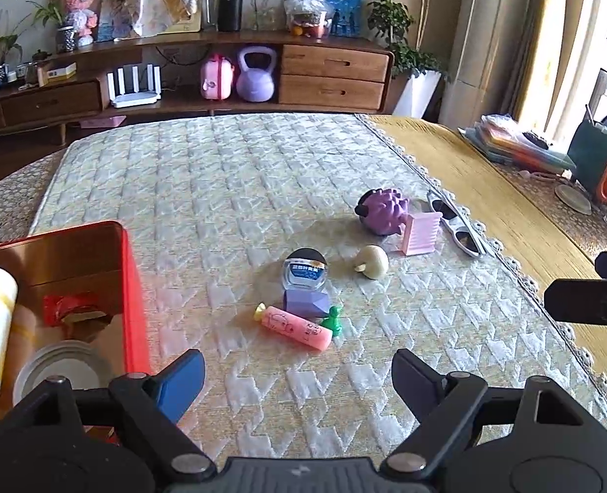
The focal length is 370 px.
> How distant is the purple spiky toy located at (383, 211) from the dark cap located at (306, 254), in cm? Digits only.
9.0
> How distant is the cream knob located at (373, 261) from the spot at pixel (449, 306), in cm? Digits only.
8.3
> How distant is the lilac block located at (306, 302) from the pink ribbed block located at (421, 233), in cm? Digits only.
14.9
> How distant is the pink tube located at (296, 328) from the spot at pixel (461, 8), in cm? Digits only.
199.4
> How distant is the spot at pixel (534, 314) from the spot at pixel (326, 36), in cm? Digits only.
172.2
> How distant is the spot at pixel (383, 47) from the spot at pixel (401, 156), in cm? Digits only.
137.4
